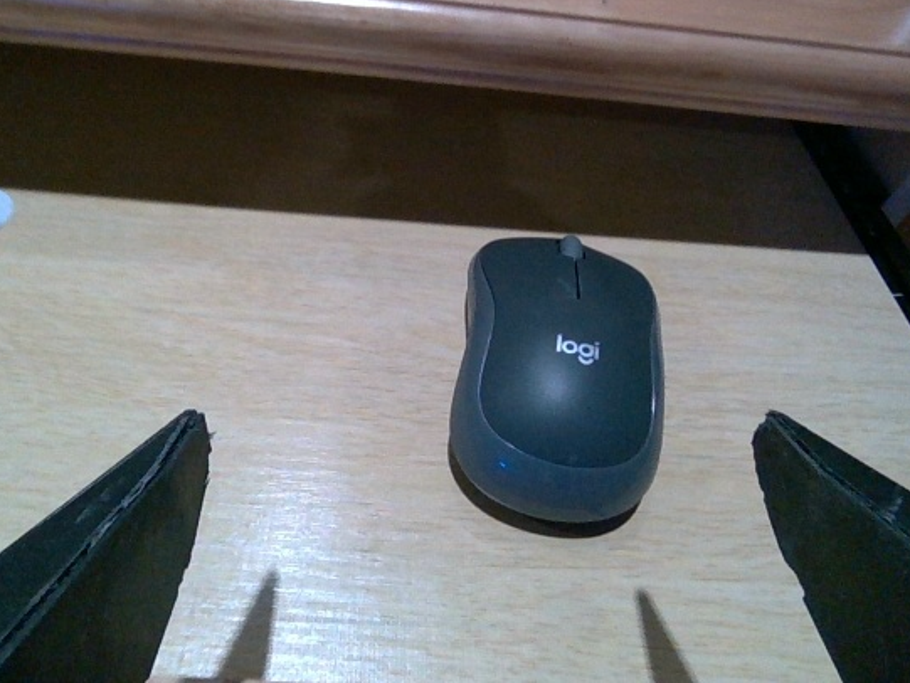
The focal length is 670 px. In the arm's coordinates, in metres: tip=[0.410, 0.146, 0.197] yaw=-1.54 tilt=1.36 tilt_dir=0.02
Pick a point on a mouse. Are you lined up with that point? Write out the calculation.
Mouse: at (557, 409)
Spot straight below the gripper: (429, 633)
Offset right in the image ≈ 0.028 m
Offset up in the image ≈ 0.041 m
Image right, in the arm's axes = (cos(yaw), sin(yaw)) = (cos(-1.54), sin(-1.54)) = (0.031, -1.000)
Image up, in the arm's axes = (-sin(yaw), cos(yaw)) = (1.000, 0.031)
Move = offset right × image right + offset up × image up = 0.028 × (0.031, -1.000) + 0.041 × (1.000, 0.031) = (0.042, -0.027) m
Goal = tip + move = (0.410, 0.146) + (0.042, -0.027) = (0.452, 0.119) m
Length of the move = √(0.042² + (-0.027)²) = 0.050 m
Lined up (within 0.02 m)? 0.050 ≥ 0.02, so no
